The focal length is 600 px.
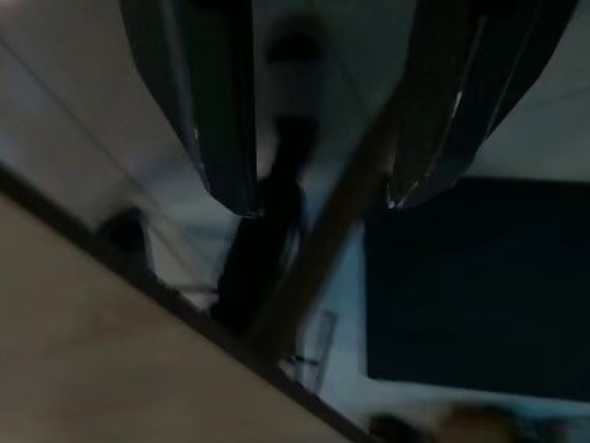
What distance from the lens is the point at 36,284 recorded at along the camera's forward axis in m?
0.297

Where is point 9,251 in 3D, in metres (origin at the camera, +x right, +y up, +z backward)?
(-0.133, -0.014, -0.276)

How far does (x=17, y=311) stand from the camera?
0.325 meters

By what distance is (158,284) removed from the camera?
301 millimetres

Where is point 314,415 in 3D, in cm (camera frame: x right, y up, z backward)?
(1.3, -13.0, -39.6)

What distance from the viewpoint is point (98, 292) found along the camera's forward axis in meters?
0.296

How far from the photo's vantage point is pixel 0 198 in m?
0.243

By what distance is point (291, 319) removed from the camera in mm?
523

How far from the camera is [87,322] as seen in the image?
324 millimetres

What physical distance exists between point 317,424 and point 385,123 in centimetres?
37.6

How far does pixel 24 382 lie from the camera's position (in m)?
0.409

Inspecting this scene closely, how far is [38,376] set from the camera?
39.8cm

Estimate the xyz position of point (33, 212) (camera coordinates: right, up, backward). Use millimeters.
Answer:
(-110, 4, -253)

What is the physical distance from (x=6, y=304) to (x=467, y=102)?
306mm
